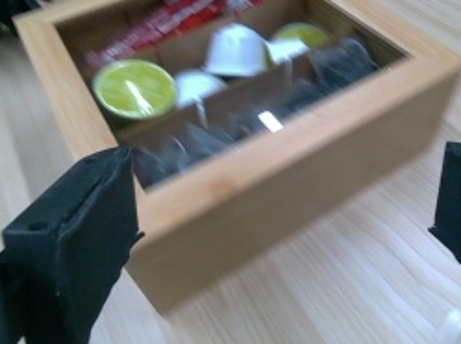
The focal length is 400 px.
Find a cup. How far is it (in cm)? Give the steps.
Location: (237, 47)
Endpoints: (211, 45), (267, 59)
Size in the image = sqrt((267 - 211)^2 + (59 - 45)^2) = 58 px
True size: about 4.3 cm
Depth = focal length * true size / size in the image = 400 * 4.3 / 58 = 29.7 cm
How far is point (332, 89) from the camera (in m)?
0.277
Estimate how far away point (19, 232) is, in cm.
6.1
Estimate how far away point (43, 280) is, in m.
0.063
